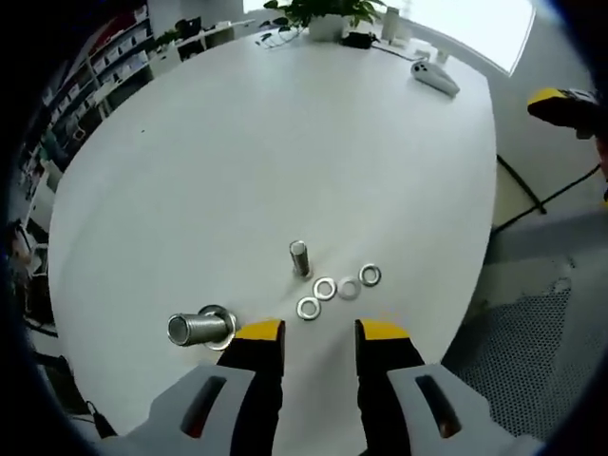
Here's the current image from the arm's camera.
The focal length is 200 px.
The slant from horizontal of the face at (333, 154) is 0 deg.
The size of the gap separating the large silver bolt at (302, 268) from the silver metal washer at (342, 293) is 2.3 centimetres.
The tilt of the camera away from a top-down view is 25 deg.
